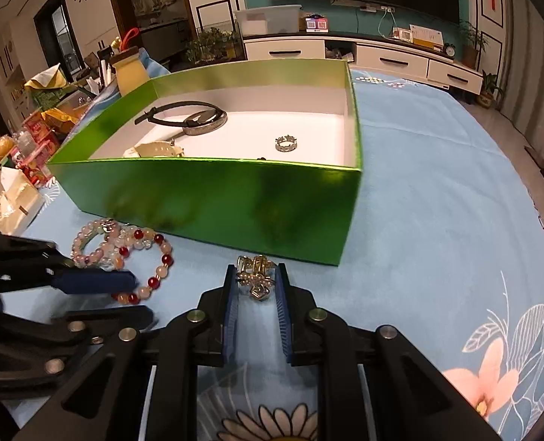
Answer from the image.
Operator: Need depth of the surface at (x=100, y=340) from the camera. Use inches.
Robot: 3.2 in
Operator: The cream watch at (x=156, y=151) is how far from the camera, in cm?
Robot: 21.9 cm
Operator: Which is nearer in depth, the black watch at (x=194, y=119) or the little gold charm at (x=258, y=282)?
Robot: the little gold charm
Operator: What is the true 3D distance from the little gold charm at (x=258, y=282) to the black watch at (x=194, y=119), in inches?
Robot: 9.6 in
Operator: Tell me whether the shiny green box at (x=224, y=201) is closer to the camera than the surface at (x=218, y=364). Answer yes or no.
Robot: no
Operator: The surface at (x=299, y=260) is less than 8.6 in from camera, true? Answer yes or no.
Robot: yes
